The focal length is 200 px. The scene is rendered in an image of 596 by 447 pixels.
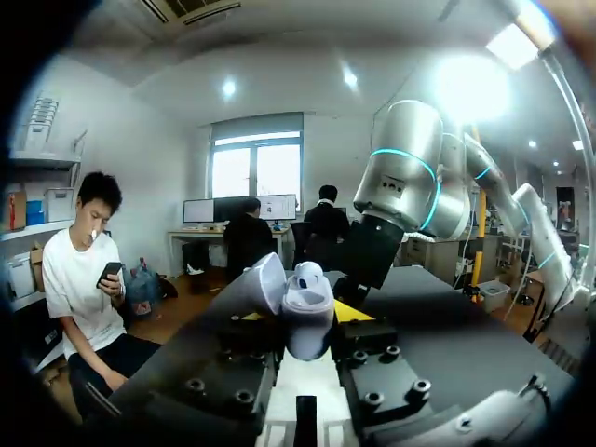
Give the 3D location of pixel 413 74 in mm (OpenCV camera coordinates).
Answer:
(1328, -1895, 1595)

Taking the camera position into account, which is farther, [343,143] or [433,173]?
[343,143]

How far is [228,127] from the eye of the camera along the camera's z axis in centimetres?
282.2

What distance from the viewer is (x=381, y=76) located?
5.855 ft

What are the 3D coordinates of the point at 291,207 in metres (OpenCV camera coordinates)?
(-0.187, -0.259, 2.461)

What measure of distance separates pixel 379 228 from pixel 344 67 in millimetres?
2433

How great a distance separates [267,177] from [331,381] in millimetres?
3028

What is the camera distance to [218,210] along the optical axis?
2.46 m

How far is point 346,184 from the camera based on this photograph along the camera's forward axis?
2.83 metres

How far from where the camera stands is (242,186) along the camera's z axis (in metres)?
2.99

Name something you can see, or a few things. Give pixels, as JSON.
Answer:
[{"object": "pale lavender earbud case", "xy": [306, 300]}]

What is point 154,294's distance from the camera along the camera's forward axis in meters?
1.48

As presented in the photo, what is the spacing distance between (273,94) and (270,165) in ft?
3.72

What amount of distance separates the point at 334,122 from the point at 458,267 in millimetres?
2619

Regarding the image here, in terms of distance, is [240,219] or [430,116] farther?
[240,219]

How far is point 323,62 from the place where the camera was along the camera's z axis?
1643mm

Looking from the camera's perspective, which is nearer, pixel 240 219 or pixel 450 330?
pixel 450 330

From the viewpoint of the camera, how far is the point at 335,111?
8.873 feet
